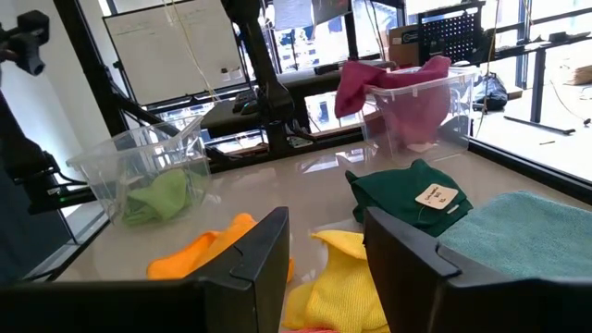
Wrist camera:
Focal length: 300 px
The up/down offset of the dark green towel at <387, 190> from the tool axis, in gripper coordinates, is 4 inches down.
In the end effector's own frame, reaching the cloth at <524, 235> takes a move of 8 inches right, 4 inches down and 6 inches forward.
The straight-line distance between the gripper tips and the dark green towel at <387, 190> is 12 inches.
